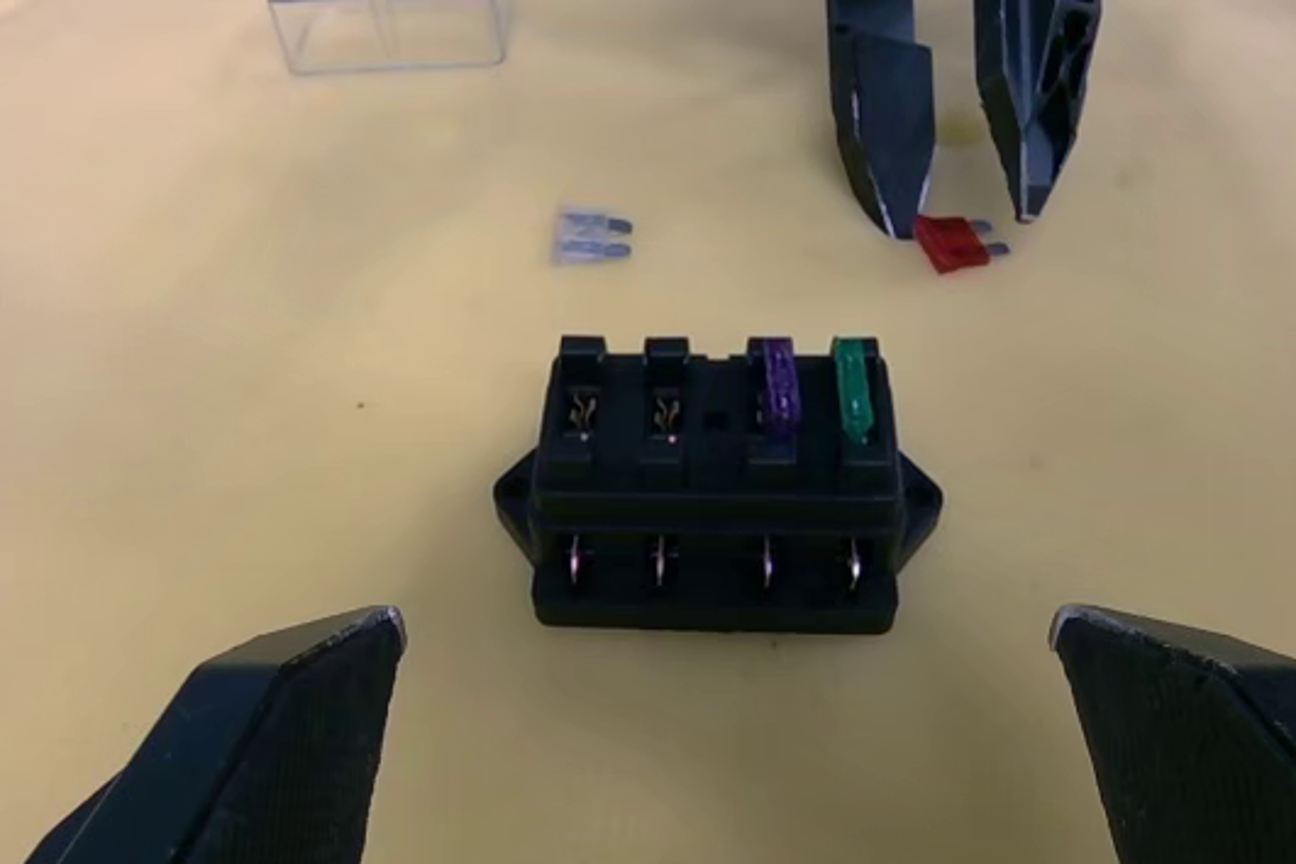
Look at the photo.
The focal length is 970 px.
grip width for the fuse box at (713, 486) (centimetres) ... 4.9
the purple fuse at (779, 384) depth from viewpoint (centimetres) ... 16.0
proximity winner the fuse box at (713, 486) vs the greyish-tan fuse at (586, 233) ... fuse box
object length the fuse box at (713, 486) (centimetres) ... 8.4
